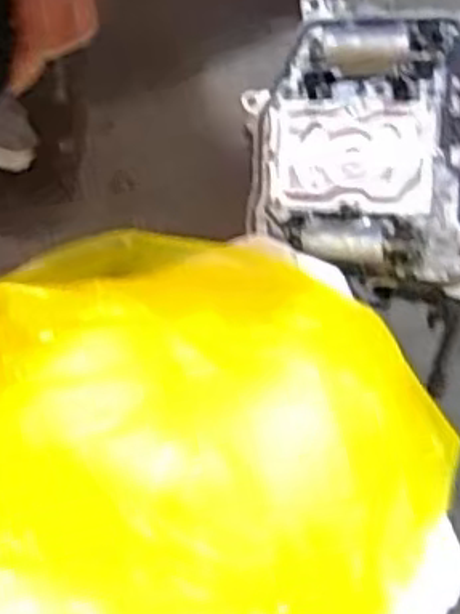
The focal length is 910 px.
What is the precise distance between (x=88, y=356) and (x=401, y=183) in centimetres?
28.0

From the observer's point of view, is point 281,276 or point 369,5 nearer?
point 281,276

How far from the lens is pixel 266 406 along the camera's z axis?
2.477ft

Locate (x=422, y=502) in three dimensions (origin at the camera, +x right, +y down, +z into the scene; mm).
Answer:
(124, 125, 602)

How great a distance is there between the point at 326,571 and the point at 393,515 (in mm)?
59

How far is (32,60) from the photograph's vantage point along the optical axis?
37.6 centimetres

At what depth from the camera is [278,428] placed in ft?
2.450

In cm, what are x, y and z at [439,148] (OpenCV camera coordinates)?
(16.8, -12.7, 72.0)

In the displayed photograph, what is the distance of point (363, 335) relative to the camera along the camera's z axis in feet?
2.098

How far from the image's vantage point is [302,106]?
74.7 cm

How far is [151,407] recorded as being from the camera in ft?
2.487

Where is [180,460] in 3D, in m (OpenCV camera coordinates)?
(-0.044, 0.136, 0.828)

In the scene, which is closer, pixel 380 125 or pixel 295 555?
pixel 295 555

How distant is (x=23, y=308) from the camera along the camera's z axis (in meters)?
0.672

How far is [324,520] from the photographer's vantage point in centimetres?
65.2

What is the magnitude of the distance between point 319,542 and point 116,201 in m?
0.408

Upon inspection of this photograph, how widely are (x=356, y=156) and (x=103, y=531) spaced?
34.9cm

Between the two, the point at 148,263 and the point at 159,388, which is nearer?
the point at 148,263

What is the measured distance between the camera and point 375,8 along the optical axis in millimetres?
764

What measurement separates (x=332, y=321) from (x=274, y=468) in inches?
6.22

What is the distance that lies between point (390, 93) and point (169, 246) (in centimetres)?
22.6
